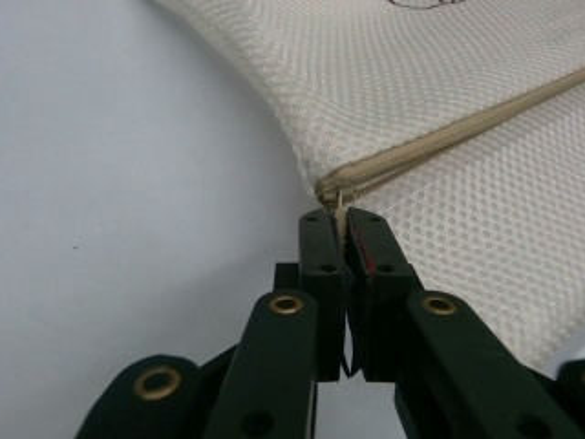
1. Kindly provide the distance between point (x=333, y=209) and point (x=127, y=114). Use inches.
About 4.1 in apart.
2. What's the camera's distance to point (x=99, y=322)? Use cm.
12.3 cm or so.
